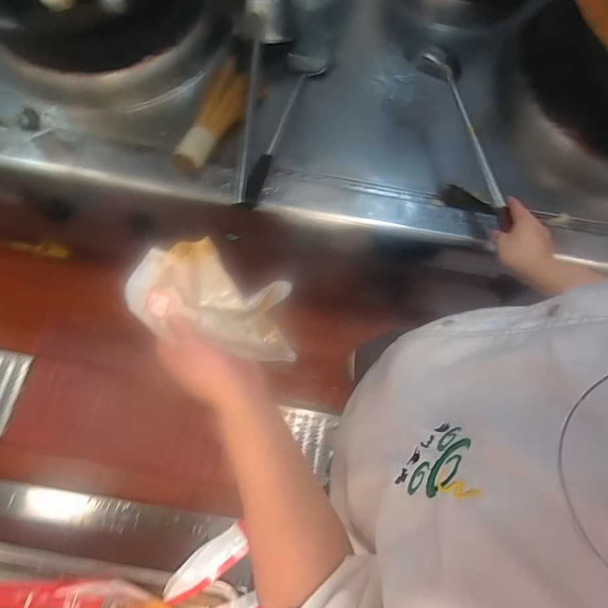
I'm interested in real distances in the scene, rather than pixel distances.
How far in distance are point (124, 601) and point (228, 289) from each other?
43.7 cm

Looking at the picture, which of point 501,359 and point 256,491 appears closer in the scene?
point 501,359

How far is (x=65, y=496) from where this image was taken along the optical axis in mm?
1119

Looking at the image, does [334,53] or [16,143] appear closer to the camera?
[16,143]

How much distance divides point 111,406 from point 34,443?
0.257 metres

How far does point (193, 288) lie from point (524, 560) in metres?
0.352

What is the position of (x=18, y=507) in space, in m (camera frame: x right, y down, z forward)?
(-0.771, 0.551, 1.072)

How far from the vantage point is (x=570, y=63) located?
753 mm

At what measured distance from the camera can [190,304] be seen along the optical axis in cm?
42.1

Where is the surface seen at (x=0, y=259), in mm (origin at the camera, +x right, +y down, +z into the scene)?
(-1086, -160, 1421)

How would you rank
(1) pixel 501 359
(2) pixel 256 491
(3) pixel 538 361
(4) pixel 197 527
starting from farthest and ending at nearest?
(4) pixel 197 527, (2) pixel 256 491, (1) pixel 501 359, (3) pixel 538 361

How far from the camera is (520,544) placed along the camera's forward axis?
0.558 ft

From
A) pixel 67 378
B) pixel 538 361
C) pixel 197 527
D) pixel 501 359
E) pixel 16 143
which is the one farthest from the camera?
pixel 67 378

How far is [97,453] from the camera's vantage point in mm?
1316

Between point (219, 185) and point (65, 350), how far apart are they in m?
0.985

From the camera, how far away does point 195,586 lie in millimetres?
502

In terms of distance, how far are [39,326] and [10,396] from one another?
246mm

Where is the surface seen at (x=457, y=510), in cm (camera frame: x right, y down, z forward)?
(7.8, 10.5, 20.2)

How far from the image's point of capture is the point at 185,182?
71.9 centimetres

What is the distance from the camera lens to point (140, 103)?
84.1 cm

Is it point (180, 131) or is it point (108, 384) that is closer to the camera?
point (180, 131)

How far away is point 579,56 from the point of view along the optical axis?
74.0 cm

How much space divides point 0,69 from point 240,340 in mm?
788
